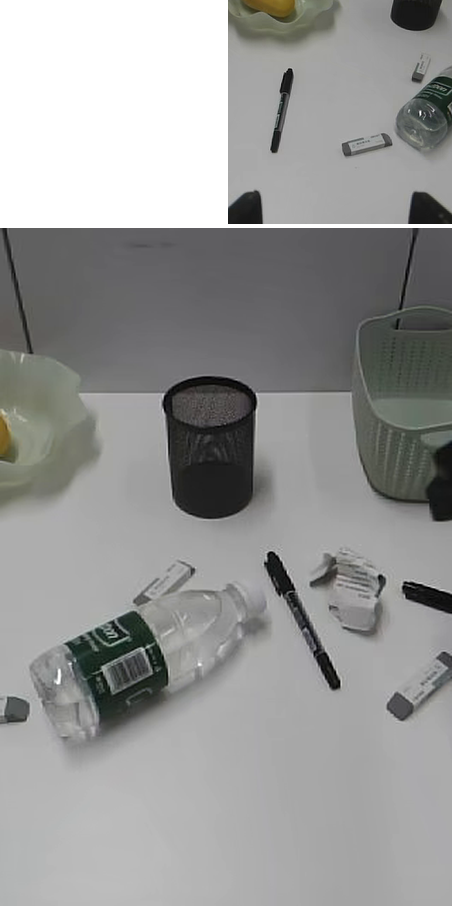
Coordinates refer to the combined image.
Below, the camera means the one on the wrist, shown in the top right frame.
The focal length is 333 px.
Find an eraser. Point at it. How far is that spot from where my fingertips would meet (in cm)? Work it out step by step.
Where the fingertips would meet: pixel (336, 217), depth ≈ 12.0 cm
Eraser: pixel (366, 144), depth ≈ 41.2 cm
Ahead = object depth − fingertip depth = 41.2 − 12.0 = 29.2 cm
Right of the fingertips ≈ 4.2 cm
Down from the fingertips ≈ -1.1 cm
Distance = √(ahead² + right² + down²) = √(29.2² + 4.2² + (-1.1)²) = 29.5 cm
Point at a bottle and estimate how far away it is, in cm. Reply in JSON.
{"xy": [440, 100], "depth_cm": 38.1}
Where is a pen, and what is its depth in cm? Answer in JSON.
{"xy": [281, 110], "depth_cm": 44.1}
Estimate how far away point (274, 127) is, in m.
0.430
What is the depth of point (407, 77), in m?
0.505
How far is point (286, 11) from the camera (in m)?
0.537
